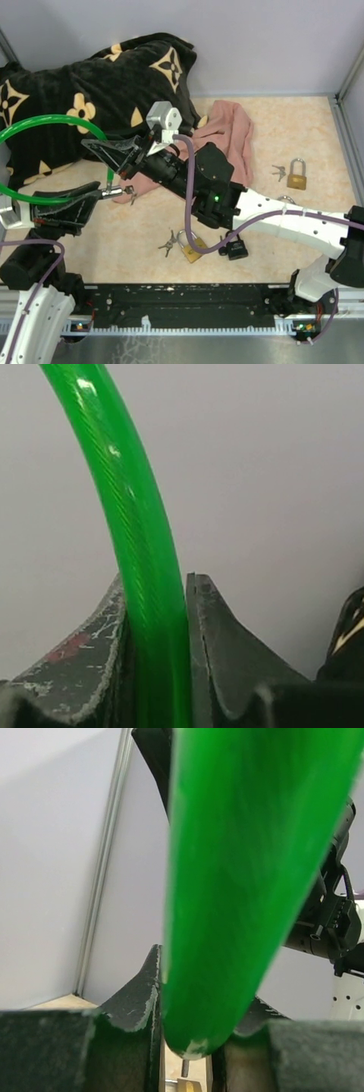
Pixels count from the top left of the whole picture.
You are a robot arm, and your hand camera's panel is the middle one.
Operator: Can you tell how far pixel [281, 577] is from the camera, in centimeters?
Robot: 72.4 cm.
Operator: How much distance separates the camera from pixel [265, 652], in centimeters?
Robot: 9.4 cm.
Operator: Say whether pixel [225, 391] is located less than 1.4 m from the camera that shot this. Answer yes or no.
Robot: Yes.
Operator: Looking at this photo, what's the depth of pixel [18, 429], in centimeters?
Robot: 55.3 cm.
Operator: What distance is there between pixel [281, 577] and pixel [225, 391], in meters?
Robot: 0.254 m.
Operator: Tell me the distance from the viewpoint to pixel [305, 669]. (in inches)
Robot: 31.2 in.
